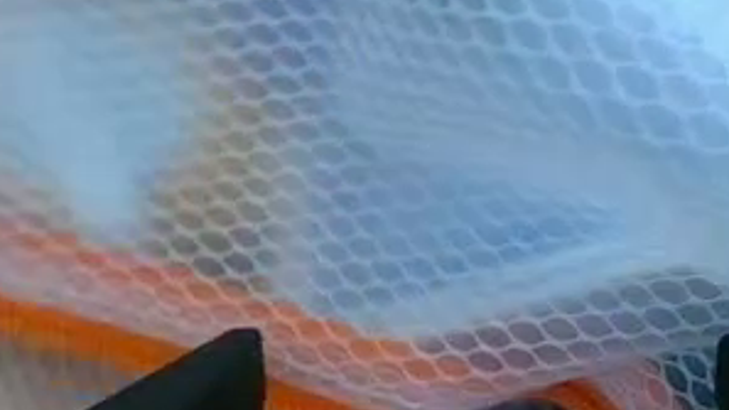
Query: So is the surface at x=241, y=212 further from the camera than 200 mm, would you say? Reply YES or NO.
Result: NO
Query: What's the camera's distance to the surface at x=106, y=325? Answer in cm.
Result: 13.6 cm
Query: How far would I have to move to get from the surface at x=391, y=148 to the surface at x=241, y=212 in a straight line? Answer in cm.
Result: 2.8 cm
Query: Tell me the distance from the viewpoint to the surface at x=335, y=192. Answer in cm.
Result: 13.4 cm
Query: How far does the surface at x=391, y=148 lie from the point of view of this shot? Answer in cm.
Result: 13.2 cm
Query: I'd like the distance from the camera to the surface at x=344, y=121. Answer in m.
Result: 0.135 m
